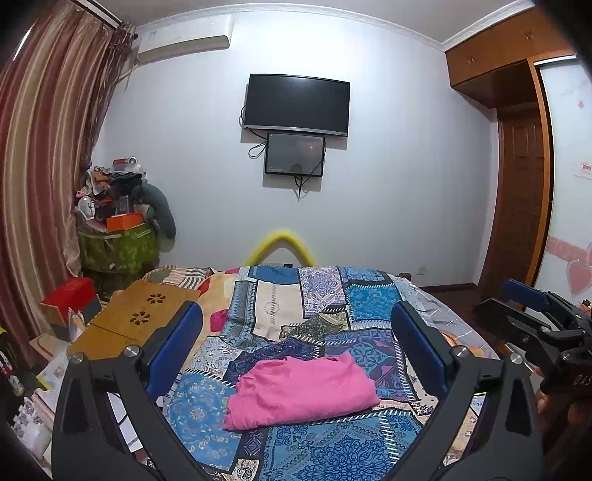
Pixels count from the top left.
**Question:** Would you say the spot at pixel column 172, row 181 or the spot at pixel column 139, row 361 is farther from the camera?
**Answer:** The spot at pixel column 172, row 181

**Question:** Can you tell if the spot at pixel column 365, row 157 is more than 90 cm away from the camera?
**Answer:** Yes

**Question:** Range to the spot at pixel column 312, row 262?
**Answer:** About 172 cm

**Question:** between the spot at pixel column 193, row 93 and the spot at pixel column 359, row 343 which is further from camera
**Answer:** The spot at pixel column 193, row 93

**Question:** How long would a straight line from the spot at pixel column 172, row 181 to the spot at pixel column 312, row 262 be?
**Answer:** About 125 cm

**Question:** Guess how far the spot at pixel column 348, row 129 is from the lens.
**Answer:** About 146 cm

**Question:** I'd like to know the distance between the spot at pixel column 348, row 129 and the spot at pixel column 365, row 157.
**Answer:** About 25 cm

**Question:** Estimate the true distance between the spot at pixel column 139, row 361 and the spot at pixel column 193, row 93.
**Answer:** About 189 cm

